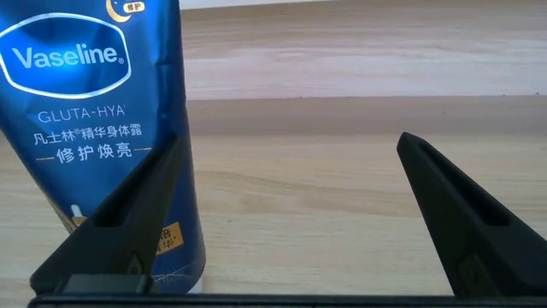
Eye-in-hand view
From the camera's point of view, which is nearer: pixel column 110, row 274 or pixel column 277, row 123?
Answer:
Pixel column 110, row 274.
Which of pixel column 72, row 61 and pixel column 483, row 203 is at the greater distance from the camera?
Answer:
Pixel column 72, row 61.
Tell me the distance between the camera and pixel column 100, row 242.
Answer:
7.0 cm.
Please report the distance between the lens and pixel column 241, row 138.
Answer:
38.6 cm.
Say how far pixel column 241, row 138 is from pixel column 110, row 274.
Answer:
32.5 cm.
Give me the depth of pixel column 38, row 108.
Answer:
10.7 cm.
How far apart are pixel column 277, row 123 and pixel column 38, row 108 in real space, point to point?
Answer:
32.6 cm.
